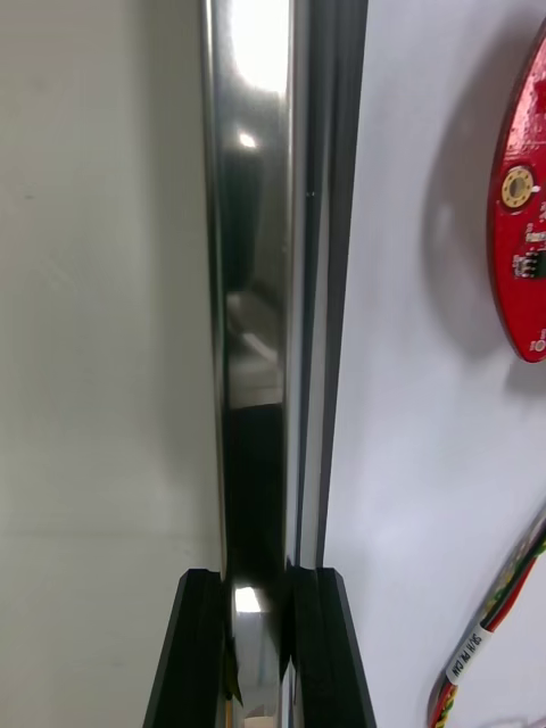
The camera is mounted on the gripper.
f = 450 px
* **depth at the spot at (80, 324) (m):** 0.10
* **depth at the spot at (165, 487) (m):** 0.12
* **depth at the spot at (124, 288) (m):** 0.10
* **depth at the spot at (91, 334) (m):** 0.10
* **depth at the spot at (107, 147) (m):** 0.09
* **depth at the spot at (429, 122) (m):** 0.09
